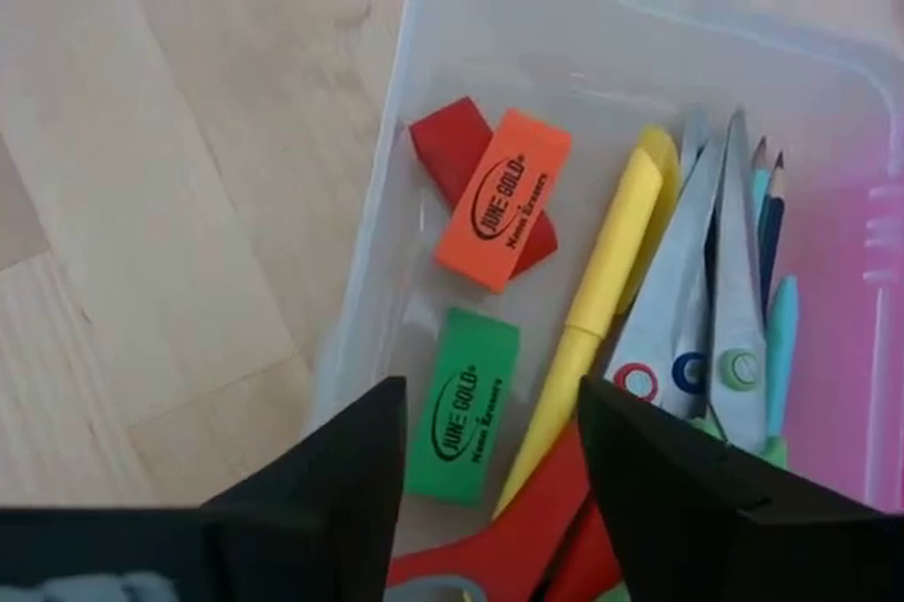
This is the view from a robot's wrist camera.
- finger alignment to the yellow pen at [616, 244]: 3.7 cm to the right, 1.9 cm up.
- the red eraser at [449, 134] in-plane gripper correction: 0.8 cm to the left, 4.7 cm up.
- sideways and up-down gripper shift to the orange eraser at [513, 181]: 0.8 cm to the right, 3.6 cm up.
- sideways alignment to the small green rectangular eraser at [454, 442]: 0.7 cm to the left.
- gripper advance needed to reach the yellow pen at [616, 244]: 4.7 cm.
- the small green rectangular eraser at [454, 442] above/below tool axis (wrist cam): 2.5 cm down.
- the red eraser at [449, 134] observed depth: 14.6 cm.
